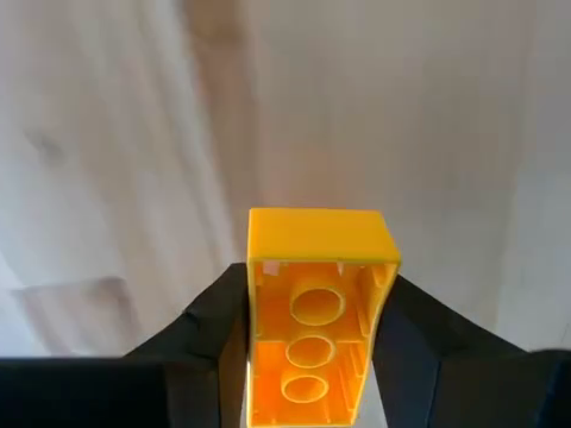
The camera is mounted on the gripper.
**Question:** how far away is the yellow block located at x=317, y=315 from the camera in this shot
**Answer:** 0.090m

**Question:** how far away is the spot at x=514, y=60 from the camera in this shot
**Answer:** 0.103m

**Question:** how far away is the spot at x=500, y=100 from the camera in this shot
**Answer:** 0.108m

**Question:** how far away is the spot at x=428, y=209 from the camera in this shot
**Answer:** 0.123m

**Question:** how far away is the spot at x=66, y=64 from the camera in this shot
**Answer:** 0.103m

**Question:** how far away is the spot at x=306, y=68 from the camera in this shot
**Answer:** 0.104m

